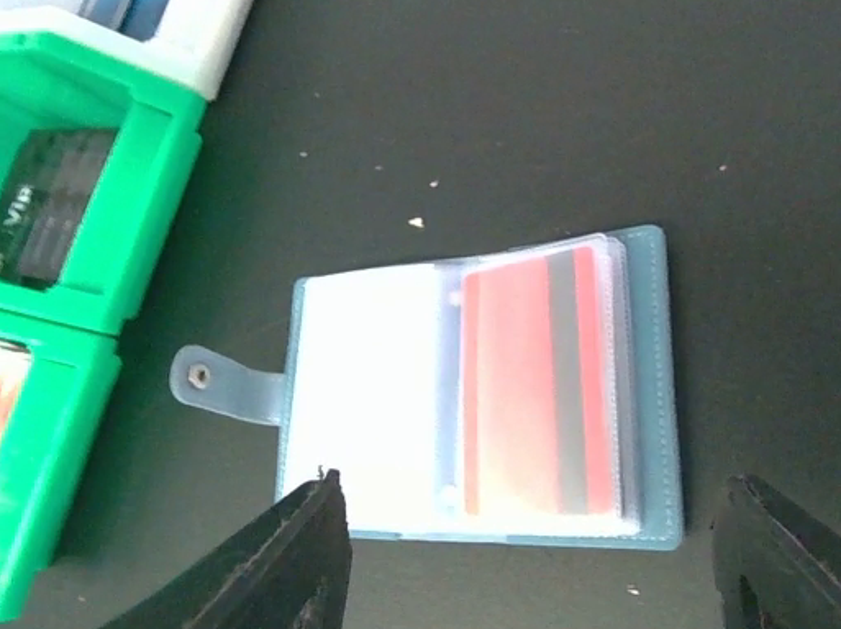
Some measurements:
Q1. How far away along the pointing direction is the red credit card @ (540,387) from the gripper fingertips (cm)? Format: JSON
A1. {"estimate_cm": 10.7}

